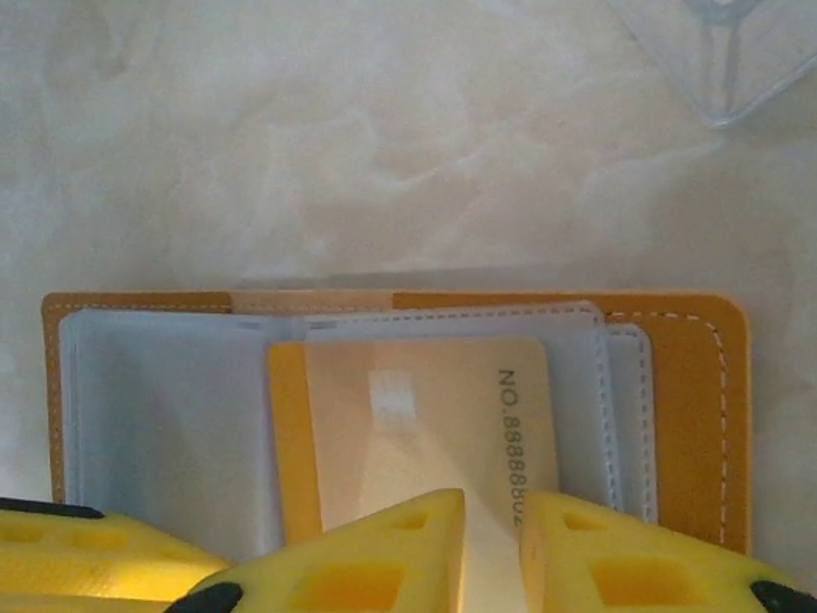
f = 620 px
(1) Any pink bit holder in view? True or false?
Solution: False.
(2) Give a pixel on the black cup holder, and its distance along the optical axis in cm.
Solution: I don't see any black cup holder in this image.
